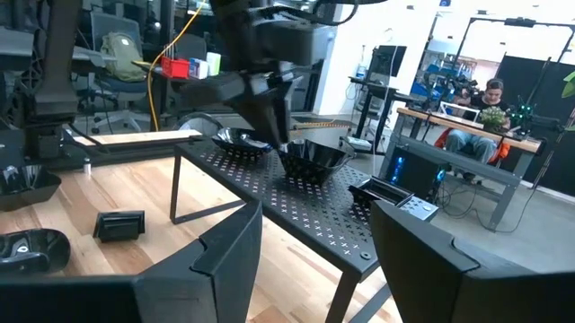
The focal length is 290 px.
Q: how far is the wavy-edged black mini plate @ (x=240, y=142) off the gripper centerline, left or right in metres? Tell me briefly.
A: From here, 0.089 m left.
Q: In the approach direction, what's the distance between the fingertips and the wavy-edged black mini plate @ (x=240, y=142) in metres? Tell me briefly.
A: Something like 0.318 m.
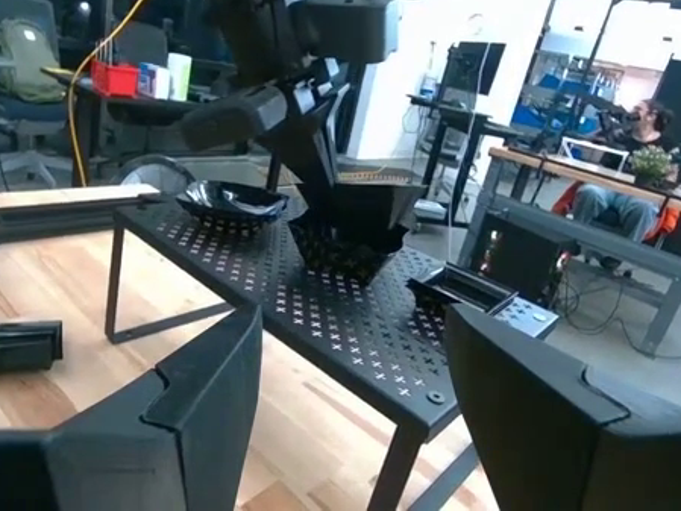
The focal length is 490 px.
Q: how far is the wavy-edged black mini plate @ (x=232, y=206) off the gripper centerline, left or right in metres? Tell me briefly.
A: From here, 0.082 m left.
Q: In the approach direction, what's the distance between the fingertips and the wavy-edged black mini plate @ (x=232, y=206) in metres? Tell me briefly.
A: Something like 0.317 m.
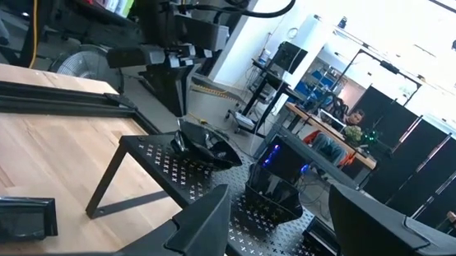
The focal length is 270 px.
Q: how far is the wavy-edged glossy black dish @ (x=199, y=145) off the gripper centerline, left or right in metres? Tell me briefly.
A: From here, 0.092 m left.
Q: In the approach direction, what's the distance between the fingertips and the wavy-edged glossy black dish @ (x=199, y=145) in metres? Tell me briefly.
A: Something like 0.249 m.
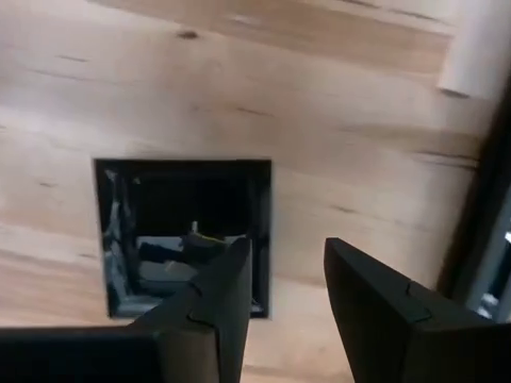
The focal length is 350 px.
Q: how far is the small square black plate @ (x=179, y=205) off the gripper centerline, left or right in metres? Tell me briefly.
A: From here, 0.043 m left.
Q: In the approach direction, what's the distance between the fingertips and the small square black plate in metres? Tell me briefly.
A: Something like 0.033 m.
